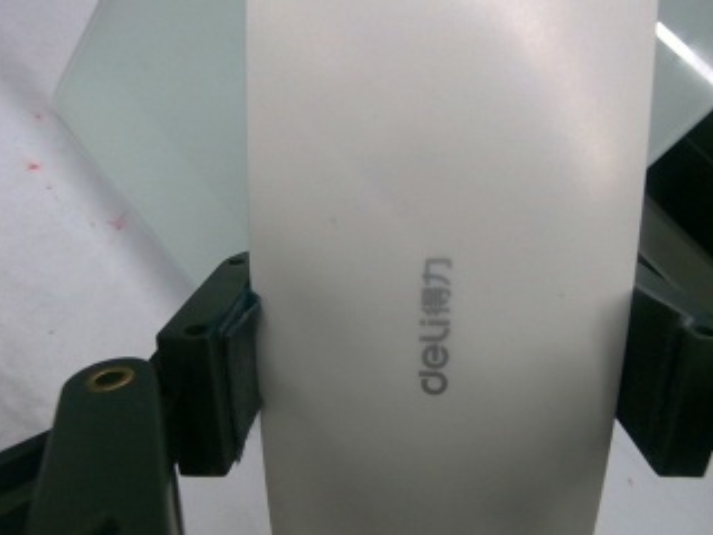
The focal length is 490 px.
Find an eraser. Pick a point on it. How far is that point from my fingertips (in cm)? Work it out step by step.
Where the fingertips would meet: pixel (425, 295), depth ≈ 11.2 cm
Eraser: pixel (451, 224), depth ≈ 7.7 cm
Ahead = object depth - fingertip depth = 7.7 - 11.2 = -3.5 cm
Right of the fingertips ≈ 0.1 cm
Down from the fingertips ≈ -1.3 cm
Total distance = √(ahead² + right² + down²) = √((-3.5)² + 0.1² + (-1.3)²) = 3.7 cm
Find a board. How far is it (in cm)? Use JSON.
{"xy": [154, 168], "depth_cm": 21.4}
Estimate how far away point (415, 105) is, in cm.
7.4
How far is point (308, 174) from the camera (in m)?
0.077
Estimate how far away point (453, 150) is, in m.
0.075
